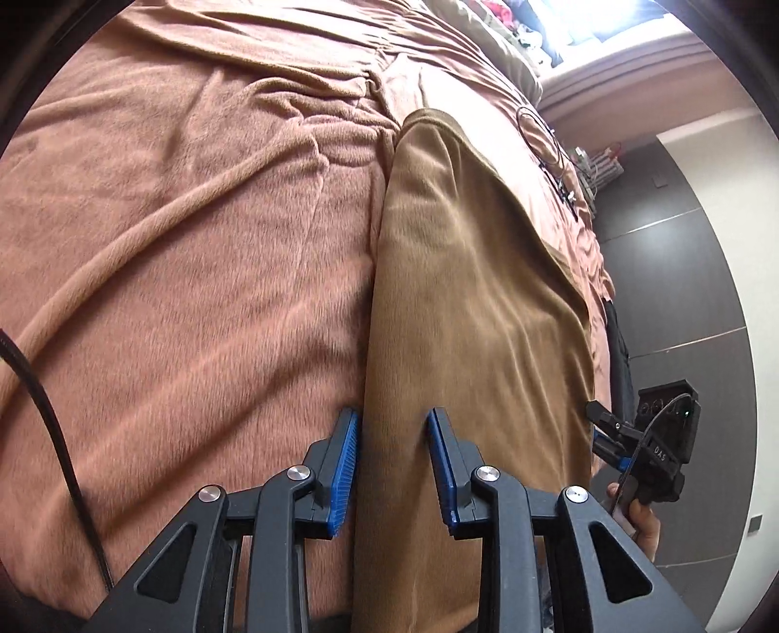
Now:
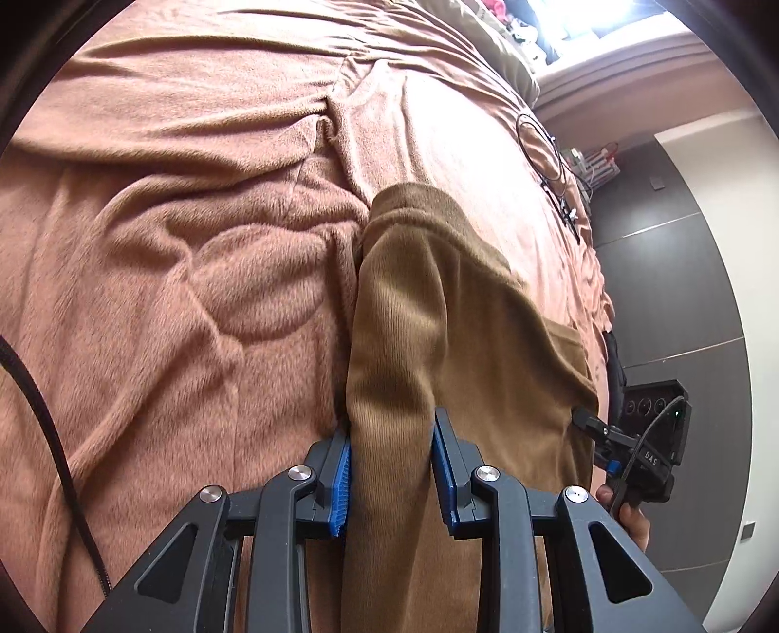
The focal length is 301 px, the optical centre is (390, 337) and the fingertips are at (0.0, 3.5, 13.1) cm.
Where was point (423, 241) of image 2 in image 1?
[435, 131]
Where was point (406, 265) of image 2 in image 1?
[425, 140]
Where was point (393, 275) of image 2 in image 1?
[417, 144]
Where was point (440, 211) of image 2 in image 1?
[446, 121]
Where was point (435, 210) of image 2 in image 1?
[443, 120]
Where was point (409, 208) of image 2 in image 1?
[426, 116]
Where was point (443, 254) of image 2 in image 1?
[449, 141]
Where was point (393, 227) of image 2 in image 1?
[416, 124]
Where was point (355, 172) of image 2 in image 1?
[390, 109]
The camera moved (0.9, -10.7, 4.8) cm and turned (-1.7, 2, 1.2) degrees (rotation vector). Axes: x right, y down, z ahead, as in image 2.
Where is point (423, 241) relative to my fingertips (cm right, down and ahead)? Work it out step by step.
In image 1: (435, 131)
Lens distortion: too large to triangulate
Depth by eye: about 11.4 cm
Right of the camera: about 1.3 cm
Down from the camera: about -3.8 cm
From the fingertips = (right, down, depth) - fingertips = (1.3, -3.8, 11.4) - (0.0, 3.5, 13.1) = (1.3, -7.3, -1.7) cm
Between the fingers? no
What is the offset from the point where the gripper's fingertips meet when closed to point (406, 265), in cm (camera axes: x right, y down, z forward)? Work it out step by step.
In image 1: (425, 140)
Lens distortion: too large to triangulate
Depth by eye: about 11.4 cm
Right of the camera = (x - centre x) * depth / focal length = (406 - 390) * 11.4 / 301 = 0.6 cm
Down from the camera = (y - centre y) * depth / focal length = (265 - 337) * 11.4 / 301 = -2.7 cm
From the fingertips = (right, down, depth) - fingertips = (0.6, -2.7, 11.4) - (0.0, 3.5, 13.1) = (0.6, -6.2, -1.7) cm
Between the fingers? no
